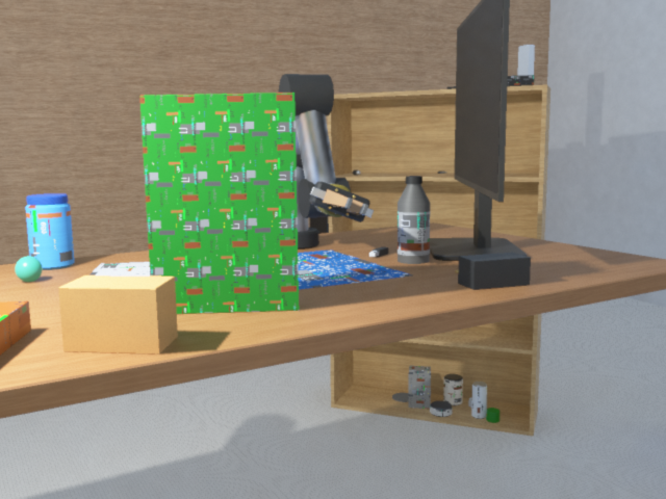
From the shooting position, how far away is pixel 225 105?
0.86 m

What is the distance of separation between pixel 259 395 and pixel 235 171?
7.076 feet

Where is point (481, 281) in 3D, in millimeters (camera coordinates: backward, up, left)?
(-1026, -47, -220)

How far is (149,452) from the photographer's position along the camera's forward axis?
2.37 m

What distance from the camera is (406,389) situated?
2.91 m

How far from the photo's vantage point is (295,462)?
2307 mm

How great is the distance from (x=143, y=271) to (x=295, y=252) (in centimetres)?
40.4

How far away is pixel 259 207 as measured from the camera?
0.89m

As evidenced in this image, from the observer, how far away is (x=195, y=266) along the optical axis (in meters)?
0.89

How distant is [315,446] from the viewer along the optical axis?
2424 mm

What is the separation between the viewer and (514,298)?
38.28 inches

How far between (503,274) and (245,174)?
423 mm

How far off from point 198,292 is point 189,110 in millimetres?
237

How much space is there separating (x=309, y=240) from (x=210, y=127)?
57.0cm

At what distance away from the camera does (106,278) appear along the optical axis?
0.78 metres

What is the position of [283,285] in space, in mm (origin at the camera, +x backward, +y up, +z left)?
(-906, -48, 66)

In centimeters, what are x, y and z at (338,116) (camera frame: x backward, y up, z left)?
(-265.5, 51.7, -2.2)

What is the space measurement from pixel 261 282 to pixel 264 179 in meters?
0.14
